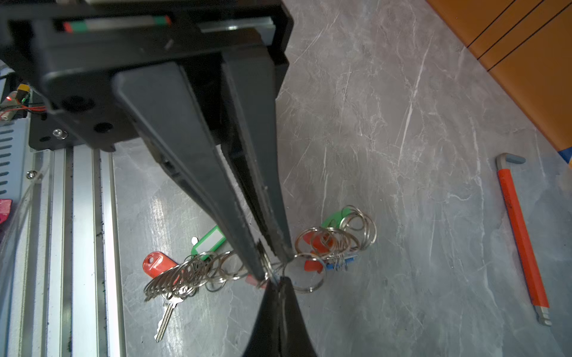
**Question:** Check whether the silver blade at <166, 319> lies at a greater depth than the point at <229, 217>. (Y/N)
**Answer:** Y.

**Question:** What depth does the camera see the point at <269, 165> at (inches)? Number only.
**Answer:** 3.1

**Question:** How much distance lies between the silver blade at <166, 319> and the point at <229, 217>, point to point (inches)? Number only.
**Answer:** 8.0

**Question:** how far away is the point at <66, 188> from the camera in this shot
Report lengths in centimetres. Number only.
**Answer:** 23.6

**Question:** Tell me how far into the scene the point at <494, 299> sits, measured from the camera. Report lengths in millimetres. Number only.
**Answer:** 252

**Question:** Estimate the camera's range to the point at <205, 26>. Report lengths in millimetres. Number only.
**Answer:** 82

